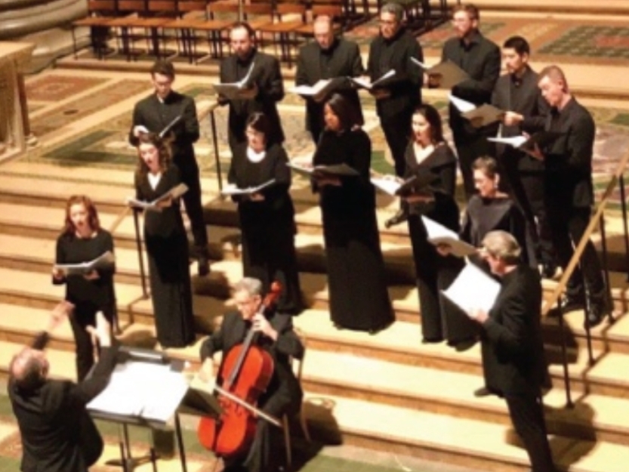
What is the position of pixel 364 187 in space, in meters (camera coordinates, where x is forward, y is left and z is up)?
(11.39, -0.32, 0.31)

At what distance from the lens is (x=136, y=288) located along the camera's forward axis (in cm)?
1293

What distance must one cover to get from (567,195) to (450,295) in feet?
5.05

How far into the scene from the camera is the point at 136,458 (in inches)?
436

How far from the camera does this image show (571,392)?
10.8m

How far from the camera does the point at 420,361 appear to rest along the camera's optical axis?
11.4 m

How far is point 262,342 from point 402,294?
2100 millimetres

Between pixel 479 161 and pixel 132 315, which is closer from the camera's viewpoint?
pixel 479 161

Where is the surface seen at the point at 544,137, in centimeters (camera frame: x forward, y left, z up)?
(1059, -135, 58)

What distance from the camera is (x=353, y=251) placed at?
11.5 m

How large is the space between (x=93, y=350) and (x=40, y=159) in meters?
4.03

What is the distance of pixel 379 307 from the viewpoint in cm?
1165

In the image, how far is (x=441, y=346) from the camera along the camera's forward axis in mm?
11377

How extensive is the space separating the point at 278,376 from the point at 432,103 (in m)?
5.65

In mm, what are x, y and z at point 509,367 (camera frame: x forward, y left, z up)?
(9794, -1060, -715)

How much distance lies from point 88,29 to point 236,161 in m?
7.93

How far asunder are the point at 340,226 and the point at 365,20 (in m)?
7.56

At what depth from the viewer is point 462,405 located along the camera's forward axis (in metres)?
10.9

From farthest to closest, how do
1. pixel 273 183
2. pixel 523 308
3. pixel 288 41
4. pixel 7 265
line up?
pixel 288 41 → pixel 7 265 → pixel 273 183 → pixel 523 308

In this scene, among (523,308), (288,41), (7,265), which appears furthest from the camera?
(288,41)

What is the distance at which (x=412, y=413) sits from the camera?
11055 mm

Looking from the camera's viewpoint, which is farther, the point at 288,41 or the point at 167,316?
the point at 288,41

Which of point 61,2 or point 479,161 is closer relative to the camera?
point 479,161
